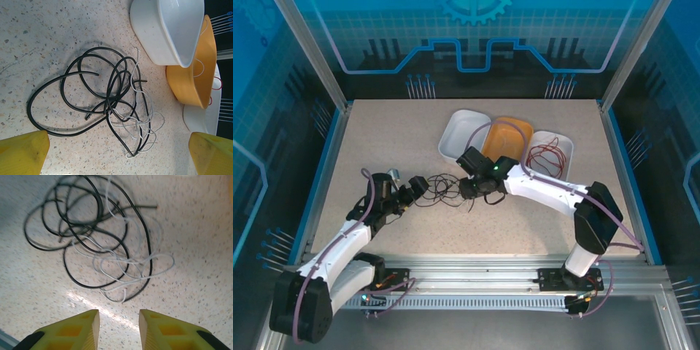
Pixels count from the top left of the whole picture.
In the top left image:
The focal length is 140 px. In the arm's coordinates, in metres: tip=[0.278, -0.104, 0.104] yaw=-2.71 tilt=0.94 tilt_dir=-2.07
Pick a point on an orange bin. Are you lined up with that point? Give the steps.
Orange bin: at (193, 91)
Where the gripper would land if lowered vertically: (56, 120)
Error right in the picture ≈ 0.272 m
Error up in the picture ≈ 0.032 m
Picture right, in the arm's axes = (cos(yaw), sin(yaw)) = (cos(-2.71), sin(-2.71)) = (-0.908, -0.418)
Picture up, in the arm's axes = (-sin(yaw), cos(yaw)) = (0.418, -0.908)
Move = error right × picture right + error up × picture up = 0.272 × (-0.908, -0.418) + 0.032 × (0.418, -0.908) = (-0.234, -0.143) m
New position = tip + move = (0.278, -0.104) + (-0.234, -0.143) = (0.044, -0.247) m
Distance to move = √((-0.234)² + (-0.143)²) = 0.274 m
Lined up (within 0.02 m)? 0.274 ≥ 0.02, so no
